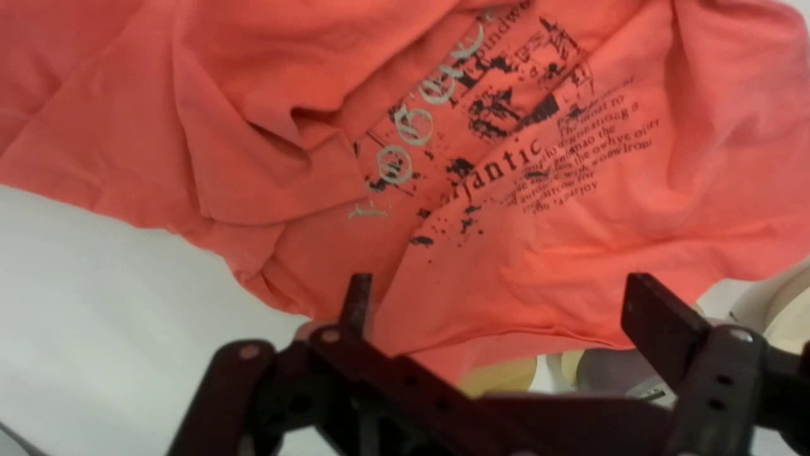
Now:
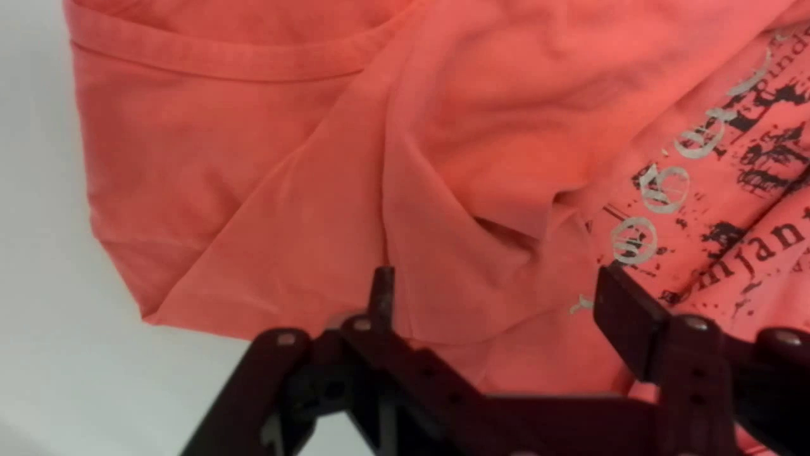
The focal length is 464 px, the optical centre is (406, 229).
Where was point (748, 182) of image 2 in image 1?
[477, 129]
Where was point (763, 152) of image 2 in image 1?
[484, 106]
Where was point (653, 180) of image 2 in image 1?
[404, 117]
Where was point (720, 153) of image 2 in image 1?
[453, 103]
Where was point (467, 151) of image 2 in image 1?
[248, 70]
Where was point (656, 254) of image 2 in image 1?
[412, 177]
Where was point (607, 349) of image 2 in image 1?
[377, 250]
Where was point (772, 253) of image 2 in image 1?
[483, 184]
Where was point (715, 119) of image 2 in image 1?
[447, 75]
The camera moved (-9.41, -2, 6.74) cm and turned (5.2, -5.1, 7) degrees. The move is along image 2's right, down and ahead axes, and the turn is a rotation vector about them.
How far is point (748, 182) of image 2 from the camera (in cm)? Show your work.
Same point in image 1: (477, 129)
Lens distortion: small
With the camera's turn undone = (477, 129) rotated by (-5.2, 5.1, -7) degrees = (508, 161)
Shift in x = 508 − 748 = -240 px
Pixels from centre = 508 − 406 = 102 px
Depth = (focal length × move right − pixels from centre × move ahead) / shift = (464 × (-9.41) − 102 × 6.74) / (-240) = (-4366.24 − 687.48) / (-240) = -5053.72 / (-240) = 21.1 cm
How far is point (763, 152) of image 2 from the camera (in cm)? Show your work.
Same point in image 1: (484, 106)
Lens distortion: small
With the camera's turn undone = (484, 106) rotated by (-5.2, 5.1, -7) degrees = (512, 137)
Shift in x = 512 − 763 = -251 px
Pixels from centre = 512 − 406 = 106 px
Depth = (focal length × move right − pixels from centre × move ahead) / shift = (464 × (-9.41) − 106 × 6.74) / (-251) = (-4366.24 − 714.44) / (-251) = -5080.68 / (-251) = 20.2 cm
